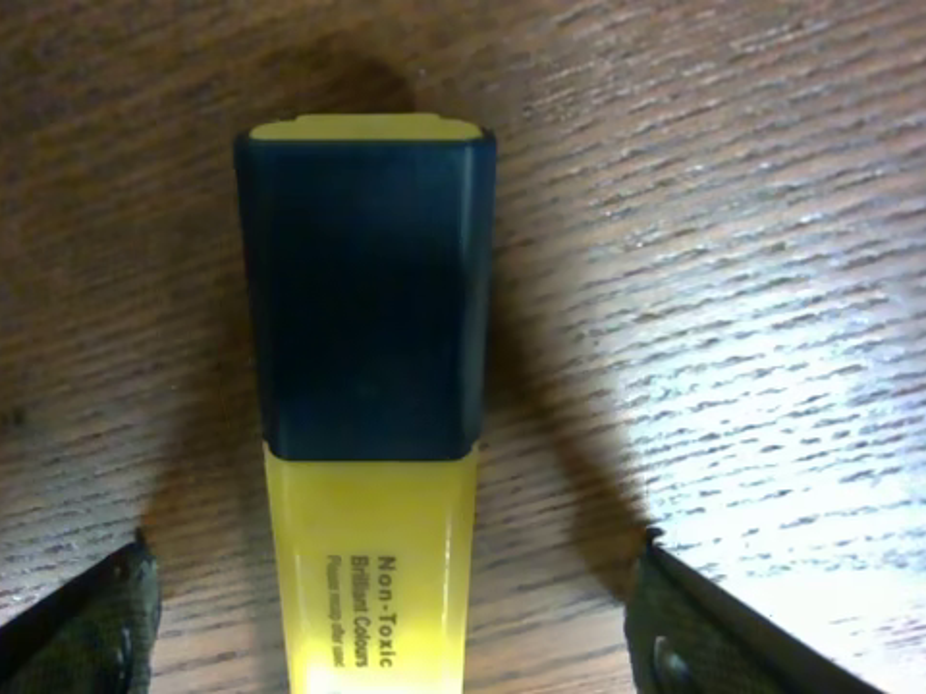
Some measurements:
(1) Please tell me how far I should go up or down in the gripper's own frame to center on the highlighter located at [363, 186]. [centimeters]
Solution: up by 6.0 cm
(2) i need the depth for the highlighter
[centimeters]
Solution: 5.8 cm
